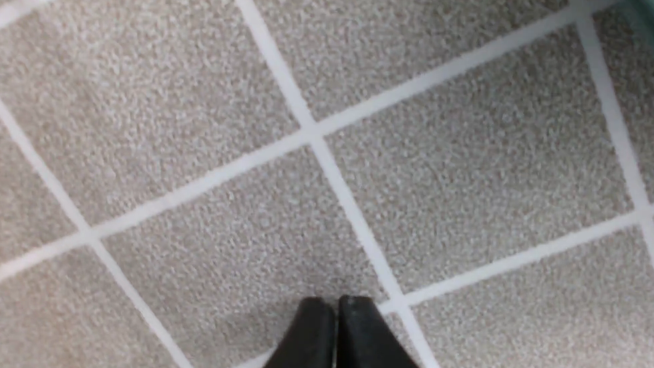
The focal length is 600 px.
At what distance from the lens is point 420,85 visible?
0.103 meters

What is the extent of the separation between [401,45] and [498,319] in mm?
58

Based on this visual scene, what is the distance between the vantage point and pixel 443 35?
10.0 centimetres

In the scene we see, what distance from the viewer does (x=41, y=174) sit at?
4.43 inches

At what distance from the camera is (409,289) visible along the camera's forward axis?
119mm

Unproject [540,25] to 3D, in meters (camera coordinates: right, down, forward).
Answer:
(0.035, -0.026, 0.099)

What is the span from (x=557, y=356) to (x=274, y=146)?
0.238 feet

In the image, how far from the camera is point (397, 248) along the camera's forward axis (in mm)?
116

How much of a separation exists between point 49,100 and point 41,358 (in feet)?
0.192

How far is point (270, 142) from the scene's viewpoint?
0.109m

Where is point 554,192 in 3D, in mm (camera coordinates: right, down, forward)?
(41, 2, 110)

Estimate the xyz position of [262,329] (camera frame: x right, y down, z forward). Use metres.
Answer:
(-0.013, 0.030, 0.124)

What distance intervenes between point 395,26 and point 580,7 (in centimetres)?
2.9

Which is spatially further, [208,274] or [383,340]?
[208,274]

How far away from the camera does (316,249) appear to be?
11.7 cm

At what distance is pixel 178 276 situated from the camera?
0.120m

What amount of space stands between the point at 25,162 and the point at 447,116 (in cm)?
7.7

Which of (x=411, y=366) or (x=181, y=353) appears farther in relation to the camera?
(x=181, y=353)

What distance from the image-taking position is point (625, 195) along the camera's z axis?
110 millimetres

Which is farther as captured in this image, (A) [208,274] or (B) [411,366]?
(A) [208,274]

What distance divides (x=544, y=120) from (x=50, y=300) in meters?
0.102
